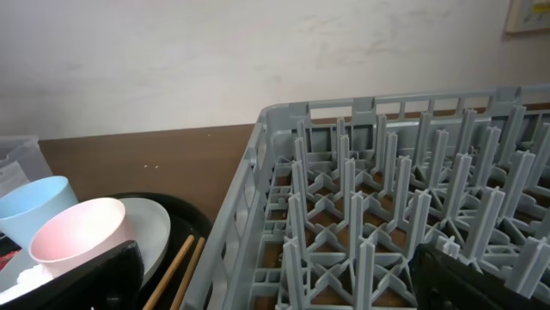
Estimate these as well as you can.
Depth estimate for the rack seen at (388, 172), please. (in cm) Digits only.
35.5
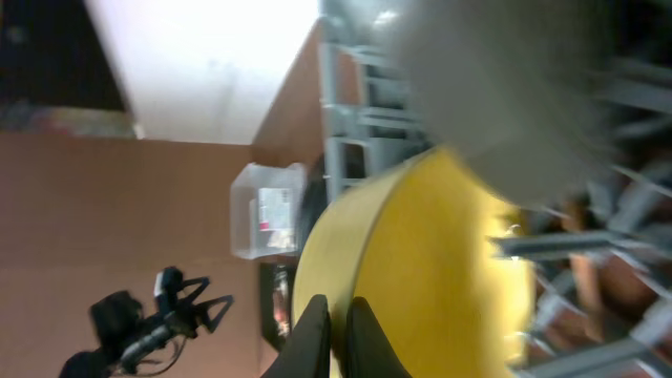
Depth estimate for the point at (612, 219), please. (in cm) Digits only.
17.5
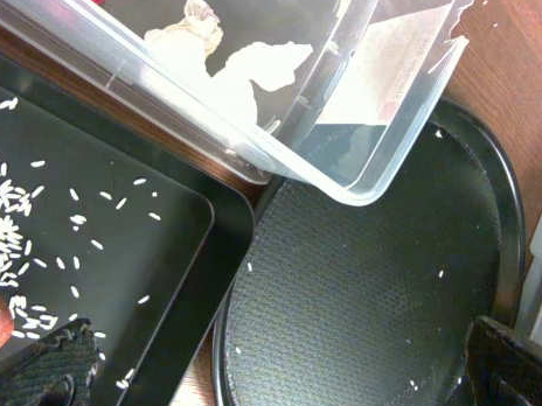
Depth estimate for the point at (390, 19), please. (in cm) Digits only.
24.2
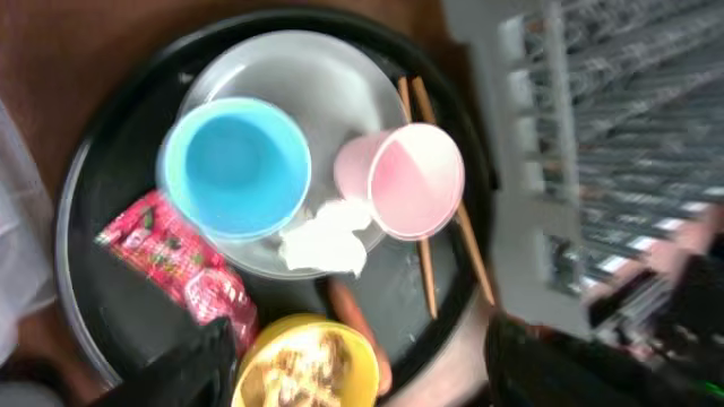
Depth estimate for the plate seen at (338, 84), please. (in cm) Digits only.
29.9
